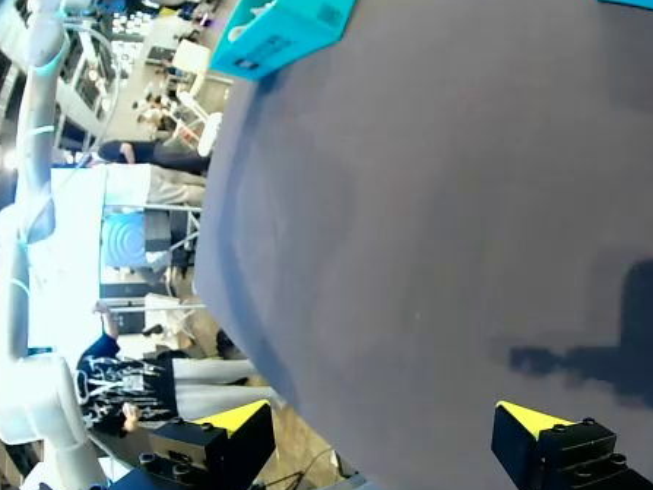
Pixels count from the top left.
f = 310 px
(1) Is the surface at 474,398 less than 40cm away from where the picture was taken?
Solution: yes
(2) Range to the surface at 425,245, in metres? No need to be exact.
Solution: about 0.30m
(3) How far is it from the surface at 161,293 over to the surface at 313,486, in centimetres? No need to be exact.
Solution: about 421cm
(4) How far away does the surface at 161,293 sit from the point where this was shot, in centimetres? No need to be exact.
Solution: about 475cm
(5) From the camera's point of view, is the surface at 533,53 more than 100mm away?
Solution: yes
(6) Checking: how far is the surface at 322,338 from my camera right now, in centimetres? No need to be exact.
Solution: about 42cm
